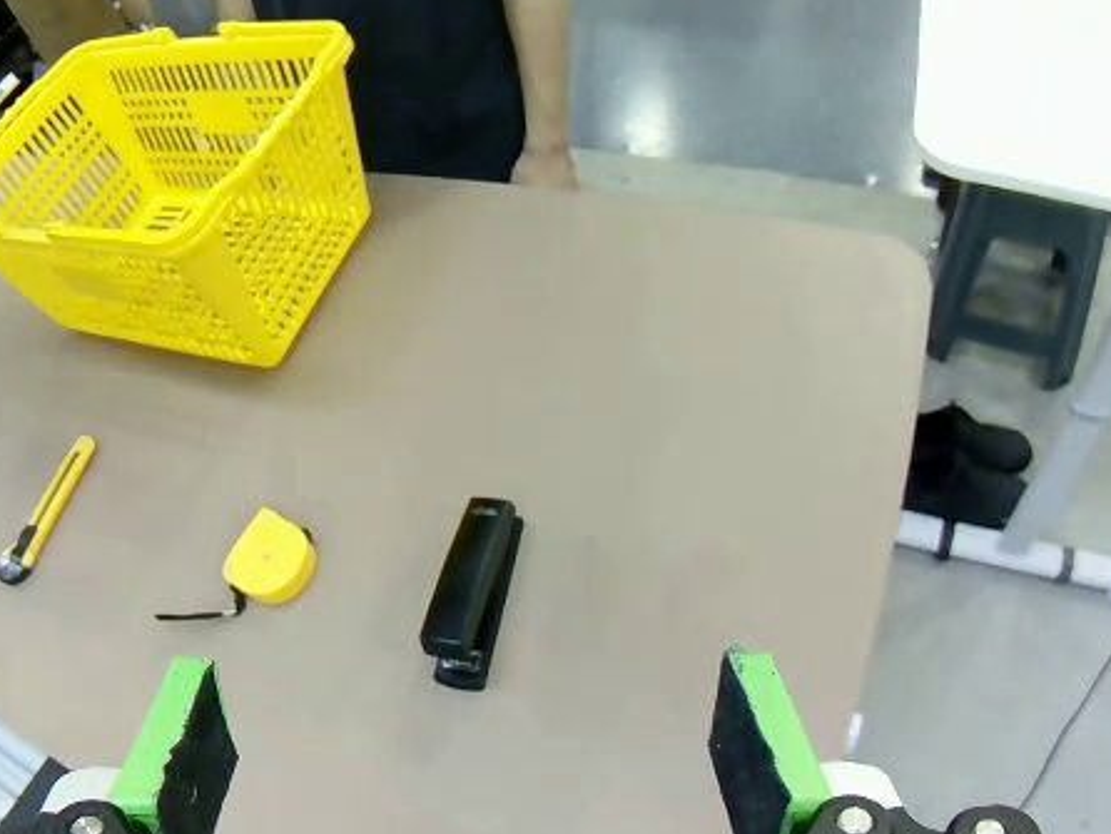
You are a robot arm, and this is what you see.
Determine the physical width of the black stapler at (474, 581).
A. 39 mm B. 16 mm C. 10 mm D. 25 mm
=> A. 39 mm
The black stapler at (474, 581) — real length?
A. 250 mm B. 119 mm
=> B. 119 mm
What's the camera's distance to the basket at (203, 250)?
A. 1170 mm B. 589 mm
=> B. 589 mm
